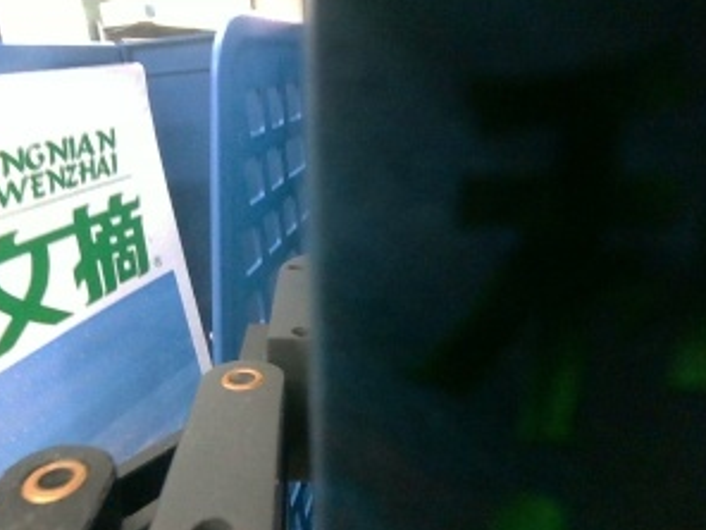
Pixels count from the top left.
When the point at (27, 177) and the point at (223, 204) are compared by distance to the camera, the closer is the point at (223, 204).
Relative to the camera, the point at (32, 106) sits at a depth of 14 centimetres.
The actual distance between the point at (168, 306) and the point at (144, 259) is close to 2 centimetres.
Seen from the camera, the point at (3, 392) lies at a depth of 13 centimetres.
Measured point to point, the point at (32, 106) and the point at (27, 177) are 2 centimetres apart.
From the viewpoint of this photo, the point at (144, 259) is 18 centimetres away.
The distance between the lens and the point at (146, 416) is 18 centimetres.
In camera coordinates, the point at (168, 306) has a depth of 19 centimetres.
